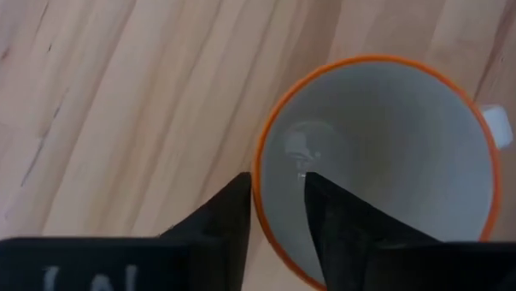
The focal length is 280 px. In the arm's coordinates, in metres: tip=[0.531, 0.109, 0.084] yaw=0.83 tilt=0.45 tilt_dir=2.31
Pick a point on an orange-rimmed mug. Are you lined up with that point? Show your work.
Orange-rimmed mug: at (373, 124)
Spot straight below the gripper: (267, 179)
Offset right in the image ≈ 0.046 m
Offset up in the image ≈ 0.028 m
Image right, in the arm's axes = (cos(yaw), sin(yaw)) = (cos(0.83), sin(0.83)) = (0.675, 0.738)
Image up, in the arm's axes = (-sin(yaw), cos(yaw)) = (-0.738, 0.675)
Move = offset right * image right + offset up * image up = 0.046 * (0.675, 0.738) + 0.028 * (-0.738, 0.675) = (0.010, 0.053) m
Target = tip + move = (0.531, 0.109) + (0.010, 0.053) = (0.541, 0.162) m
Length of the move = sqrt(0.010^2 + 0.053^2) = 0.054 m
Lined up (within 0.02 m)? 0.054 >= 0.02, so no
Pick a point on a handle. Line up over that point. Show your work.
Handle: at (495, 115)
Spot straight below the gripper: (267, 179)
Offset right in the image ≈ 0.173 m
Offset up in the image ≈ 0.047 m
Image right, in the arm's axes = (cos(yaw), sin(yaw)) = (cos(0.83), sin(0.83)) = (0.675, 0.738)
Image up, in the arm's axes = (-sin(yaw), cos(yaw)) = (-0.738, 0.675)
Move = offset right * image right + offset up * image up = 0.173 * (0.675, 0.738) + 0.047 * (-0.738, 0.675) = (0.082, 0.159) m
Target = tip + move = (0.531, 0.109) + (0.082, 0.159) = (0.613, 0.268) m
Length of the move = sqrt(0.082^2 + 0.159^2) = 0.179 m
Lined up to begin with (within 0.02 m)? 0.179 >= 0.02, so no
